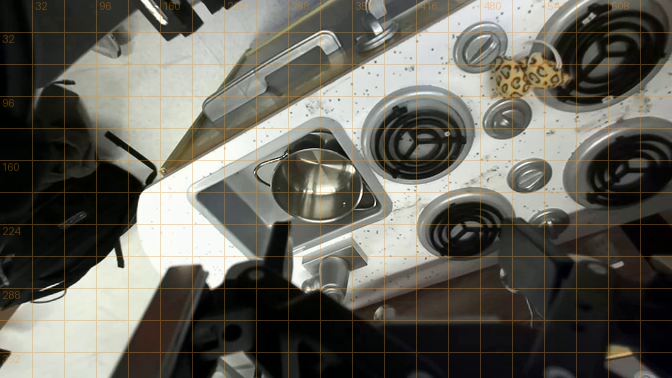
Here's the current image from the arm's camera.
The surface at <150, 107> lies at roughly 115.3 centimeters from the camera.
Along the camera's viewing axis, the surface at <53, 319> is 187.5 centimeters out.
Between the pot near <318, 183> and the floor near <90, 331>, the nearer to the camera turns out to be the pot.
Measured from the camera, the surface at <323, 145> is 50.8 centimeters away.
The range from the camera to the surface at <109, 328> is 189.2 centimeters.
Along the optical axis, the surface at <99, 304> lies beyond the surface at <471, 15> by 137.7 centimeters.
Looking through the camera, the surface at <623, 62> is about 39.8 centimeters away.
